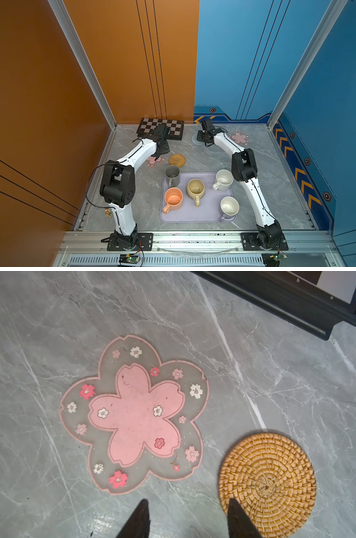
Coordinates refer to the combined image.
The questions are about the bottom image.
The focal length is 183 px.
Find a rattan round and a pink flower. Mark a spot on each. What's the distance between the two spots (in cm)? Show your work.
Rattan round: pixel (268, 485), depth ≈ 19.8 cm
Pink flower: pixel (134, 414), depth ≈ 19.4 cm
Offset across the image ≈ 16.0 cm
Depth offset = 19.8 - 19.4 = 0.4 cm
Total distance = √(offset across the image² + depth offset²) = √(16.0² + 0.4²) = 16.0 cm
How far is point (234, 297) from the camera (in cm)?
20.5
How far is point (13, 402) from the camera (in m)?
0.19
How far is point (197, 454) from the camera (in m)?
0.20
